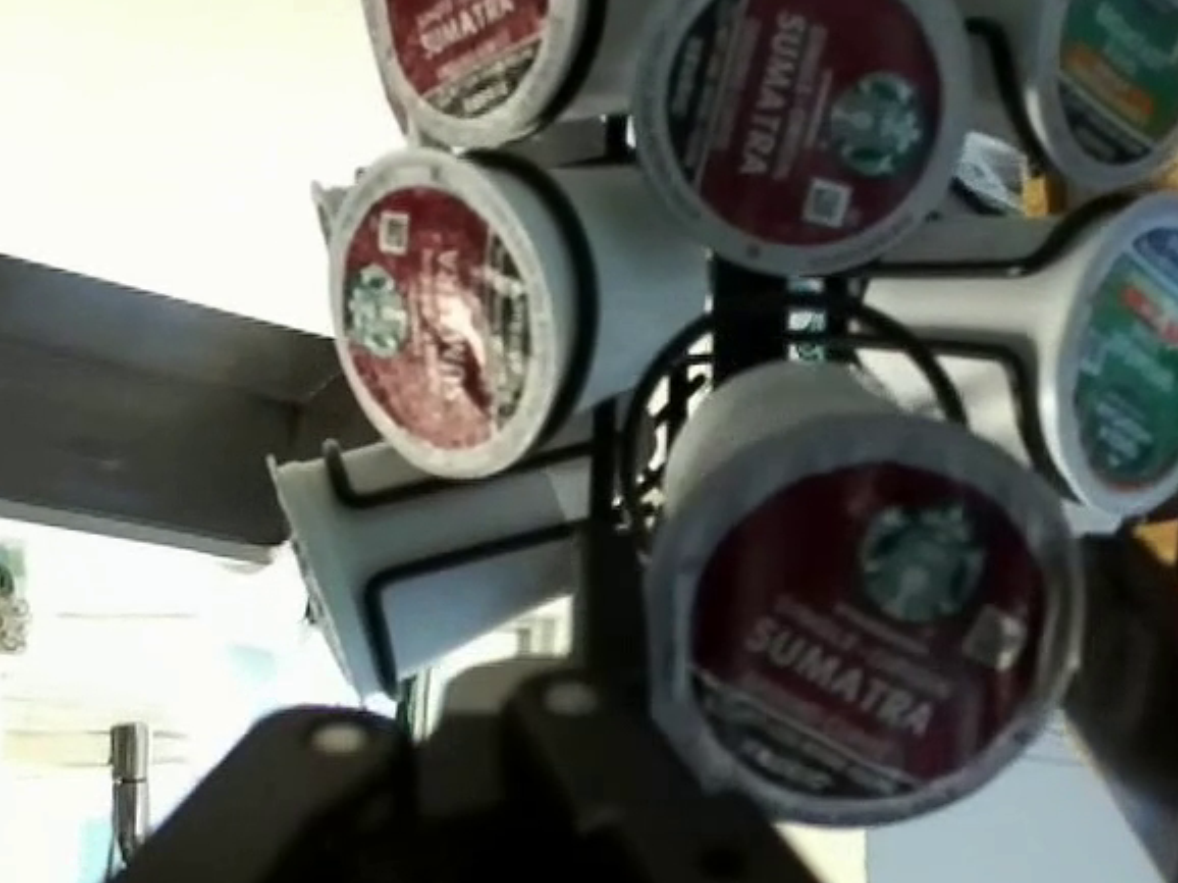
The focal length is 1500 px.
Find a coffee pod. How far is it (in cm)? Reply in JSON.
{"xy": [838, 618], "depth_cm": 15.8}
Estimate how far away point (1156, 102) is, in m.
0.251
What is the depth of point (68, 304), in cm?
90.5
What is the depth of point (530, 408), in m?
0.213
